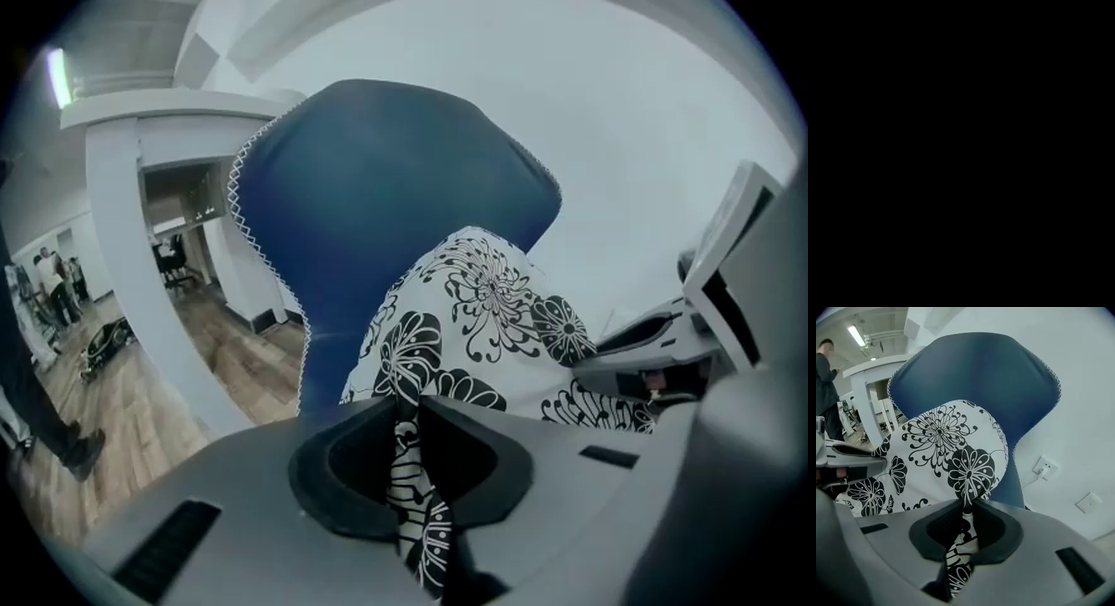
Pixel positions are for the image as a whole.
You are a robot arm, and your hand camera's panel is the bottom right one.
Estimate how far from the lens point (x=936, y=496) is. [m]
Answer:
0.125 metres or so.
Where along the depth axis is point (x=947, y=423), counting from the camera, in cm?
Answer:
It's roughly 14.1 centimetres from the lens.
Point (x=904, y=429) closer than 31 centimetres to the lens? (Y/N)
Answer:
Y
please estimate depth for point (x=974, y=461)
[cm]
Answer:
Approximately 11.6 centimetres.
